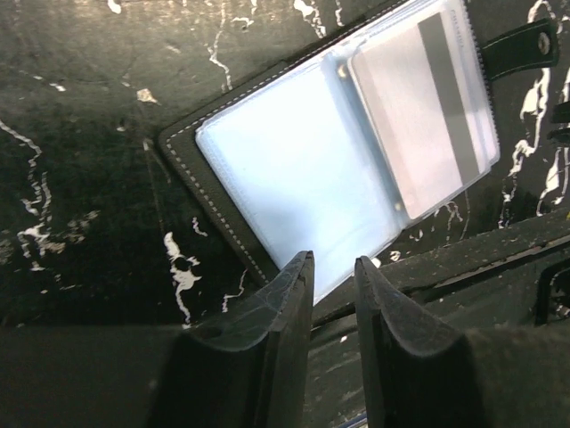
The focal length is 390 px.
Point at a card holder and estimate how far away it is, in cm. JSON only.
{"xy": [338, 146], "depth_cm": 16.9}
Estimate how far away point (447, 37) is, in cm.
17.7
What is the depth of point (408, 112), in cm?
17.9
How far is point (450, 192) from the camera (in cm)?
20.6
